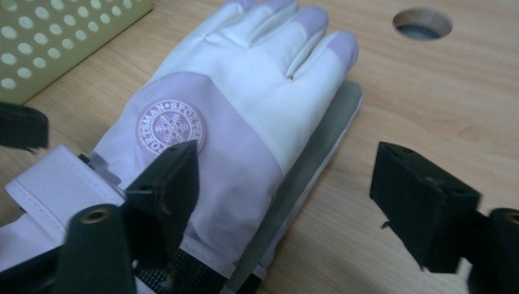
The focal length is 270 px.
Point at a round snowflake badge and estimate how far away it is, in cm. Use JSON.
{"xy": [170, 125], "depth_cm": 11.5}
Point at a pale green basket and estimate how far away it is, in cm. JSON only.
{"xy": [54, 31], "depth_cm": 23.7}
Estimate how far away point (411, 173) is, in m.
0.077
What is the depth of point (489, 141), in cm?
17.4
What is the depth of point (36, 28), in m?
0.226
